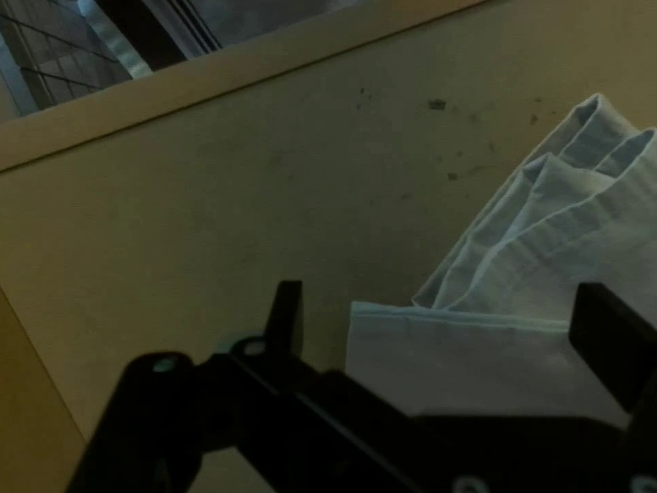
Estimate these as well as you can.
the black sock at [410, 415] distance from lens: can't see any black sock
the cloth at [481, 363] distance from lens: 193 mm
